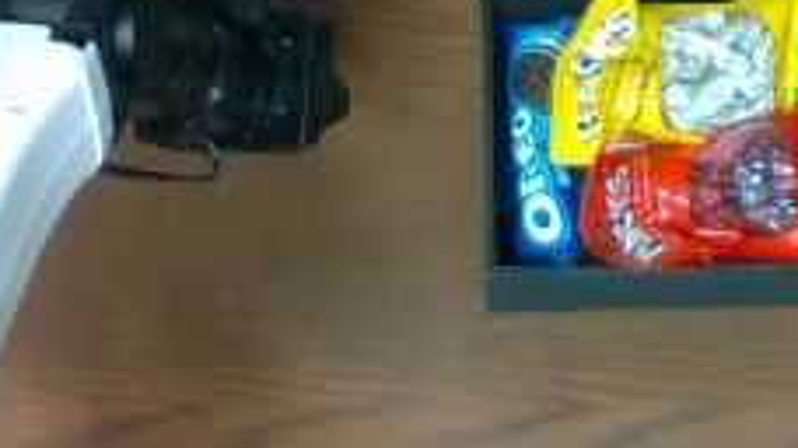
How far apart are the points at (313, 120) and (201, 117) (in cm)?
5.1
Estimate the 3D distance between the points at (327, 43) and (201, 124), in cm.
6.9
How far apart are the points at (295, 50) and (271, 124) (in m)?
0.036
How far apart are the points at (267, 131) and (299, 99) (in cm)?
2.2
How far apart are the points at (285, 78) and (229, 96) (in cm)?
2.9
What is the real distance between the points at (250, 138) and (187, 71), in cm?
6.0
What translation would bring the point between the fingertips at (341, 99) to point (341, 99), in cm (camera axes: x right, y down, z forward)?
0.1, 0.1, -1.0
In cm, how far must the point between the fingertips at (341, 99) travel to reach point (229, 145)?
9.6
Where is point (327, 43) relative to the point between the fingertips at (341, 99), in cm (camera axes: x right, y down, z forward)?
0.6, -1.9, -9.9
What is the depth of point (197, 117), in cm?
72.2
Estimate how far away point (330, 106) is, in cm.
82.5
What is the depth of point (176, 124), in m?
0.722
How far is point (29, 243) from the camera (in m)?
0.545
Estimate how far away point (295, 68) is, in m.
0.739
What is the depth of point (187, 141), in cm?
77.5
